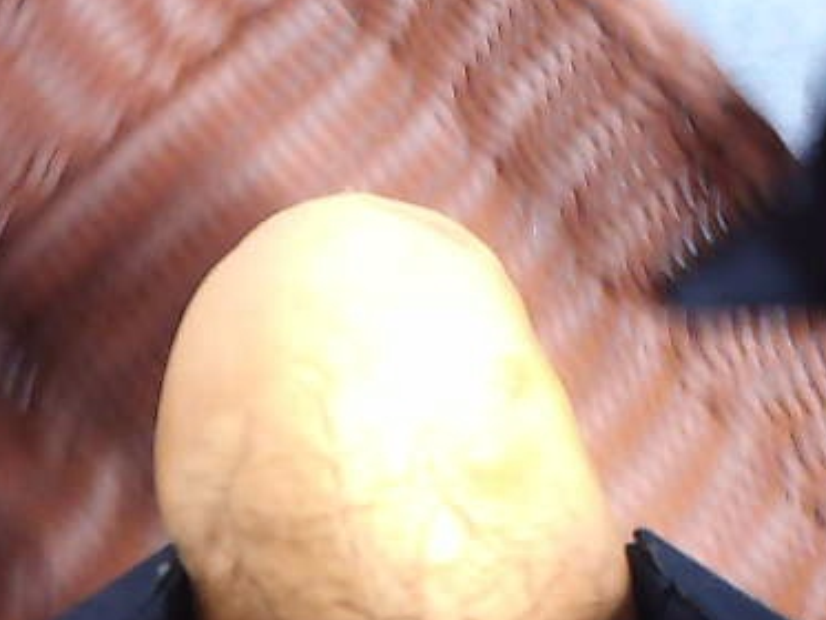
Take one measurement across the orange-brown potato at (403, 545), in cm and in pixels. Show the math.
Physical size: about 5.6 cm
Edge pixels: (200, 608), (598, 486)
Apparent size = sqrt((598 - 200)^2 + (608 - 486)^2) = 416 px
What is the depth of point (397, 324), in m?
0.128
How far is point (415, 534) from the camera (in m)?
0.120
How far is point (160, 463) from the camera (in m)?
0.136
